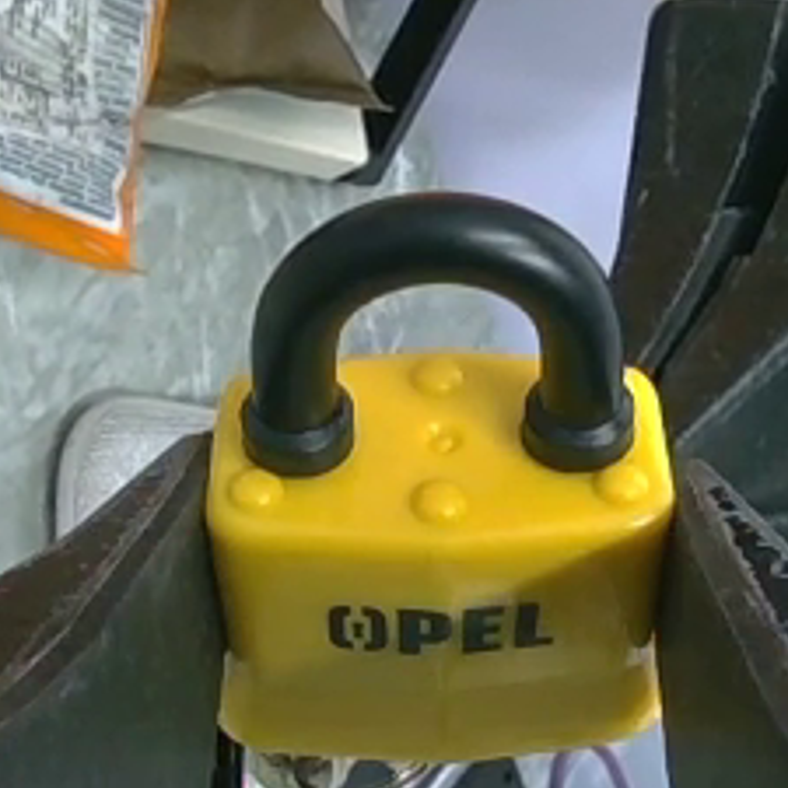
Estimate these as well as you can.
gripper opening for the yellow padlock (mm): 43
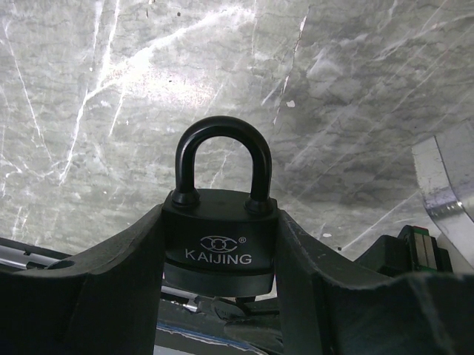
gripper opening for the black padlock (mm): 53
